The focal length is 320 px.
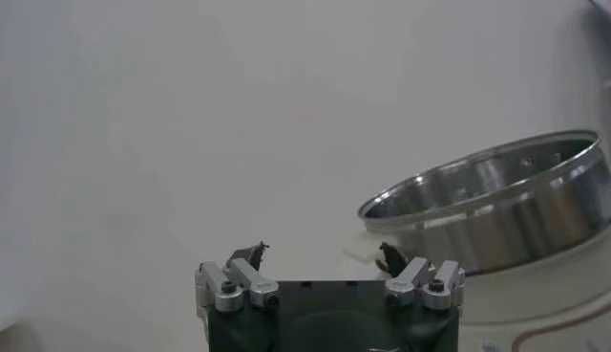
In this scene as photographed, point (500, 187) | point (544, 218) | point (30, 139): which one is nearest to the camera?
point (544, 218)

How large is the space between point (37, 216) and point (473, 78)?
107.1 cm

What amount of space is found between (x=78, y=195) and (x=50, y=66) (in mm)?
261

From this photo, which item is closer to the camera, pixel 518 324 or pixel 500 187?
pixel 518 324

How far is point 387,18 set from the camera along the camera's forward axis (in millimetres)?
763

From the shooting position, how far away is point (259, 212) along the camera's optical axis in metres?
0.695

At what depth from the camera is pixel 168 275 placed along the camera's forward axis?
0.676 m

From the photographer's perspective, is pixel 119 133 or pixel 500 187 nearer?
pixel 500 187

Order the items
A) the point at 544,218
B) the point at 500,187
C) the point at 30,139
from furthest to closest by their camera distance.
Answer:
the point at 30,139, the point at 500,187, the point at 544,218

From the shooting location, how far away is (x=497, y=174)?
48.4 centimetres

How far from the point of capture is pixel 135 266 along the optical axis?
0.669 meters

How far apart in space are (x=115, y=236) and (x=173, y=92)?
0.329 m

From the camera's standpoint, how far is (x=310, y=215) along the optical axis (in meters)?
0.718

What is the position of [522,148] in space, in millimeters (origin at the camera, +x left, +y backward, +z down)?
(-311, -448, -41)

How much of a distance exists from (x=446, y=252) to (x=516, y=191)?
0.085 metres

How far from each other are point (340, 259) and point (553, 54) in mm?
867

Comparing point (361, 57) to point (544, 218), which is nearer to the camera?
point (544, 218)

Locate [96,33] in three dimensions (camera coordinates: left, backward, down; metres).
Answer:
(0.425, -0.628, -0.291)

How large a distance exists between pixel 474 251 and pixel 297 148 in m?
0.476

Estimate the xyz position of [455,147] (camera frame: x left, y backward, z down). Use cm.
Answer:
(-38.6, -81.1, -7.6)

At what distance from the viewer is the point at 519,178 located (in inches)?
18.16

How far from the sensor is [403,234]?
342 millimetres

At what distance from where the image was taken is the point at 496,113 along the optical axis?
0.850 metres
